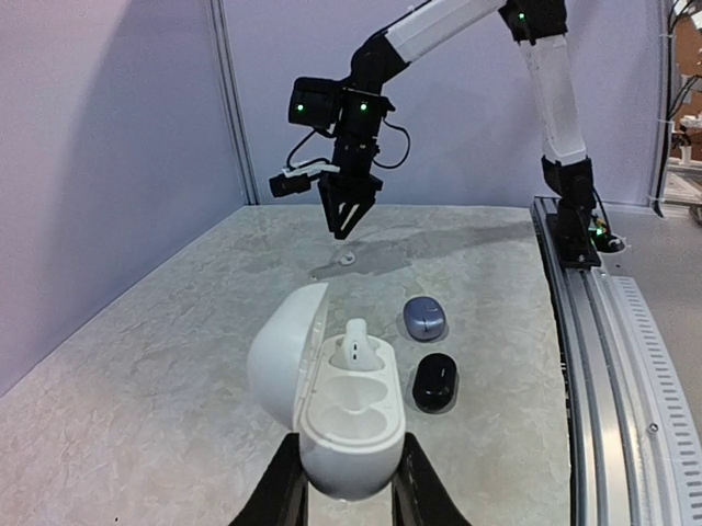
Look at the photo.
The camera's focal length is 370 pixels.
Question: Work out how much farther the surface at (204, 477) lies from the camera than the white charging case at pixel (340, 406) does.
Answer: 8 inches

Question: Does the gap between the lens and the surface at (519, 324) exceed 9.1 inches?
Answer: yes

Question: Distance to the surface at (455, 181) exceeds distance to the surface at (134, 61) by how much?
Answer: 8 inches

